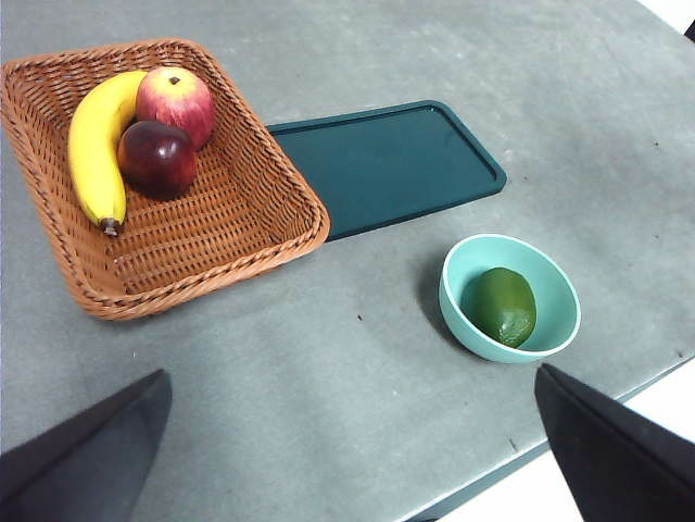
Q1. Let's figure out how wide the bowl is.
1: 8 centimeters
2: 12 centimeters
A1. 2: 12 centimeters

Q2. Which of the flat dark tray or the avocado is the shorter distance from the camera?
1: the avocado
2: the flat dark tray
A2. 1: the avocado

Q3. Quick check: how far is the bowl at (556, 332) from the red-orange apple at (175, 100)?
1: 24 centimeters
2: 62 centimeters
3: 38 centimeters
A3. 3: 38 centimeters

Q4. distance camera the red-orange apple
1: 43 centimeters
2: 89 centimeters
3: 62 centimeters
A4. 1: 43 centimeters

